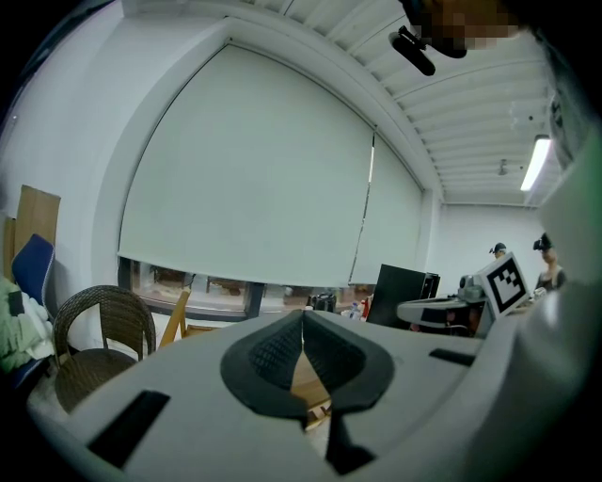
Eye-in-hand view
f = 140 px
The spot at pixel x=332, y=278 and the spot at pixel x=196, y=311: which is further from the camera? Tell me briefly.
=> I'd go with the spot at pixel x=332, y=278.
camera to the spot at pixel x=190, y=217 distance pls
Tell me briefly.
=> The spot at pixel x=190, y=217 sits about 65.5 centimeters away.
Checking: how far is the spot at pixel x=210, y=190 from my camera right now? Tell me briefly.
=> Approximately 69.1 centimeters.
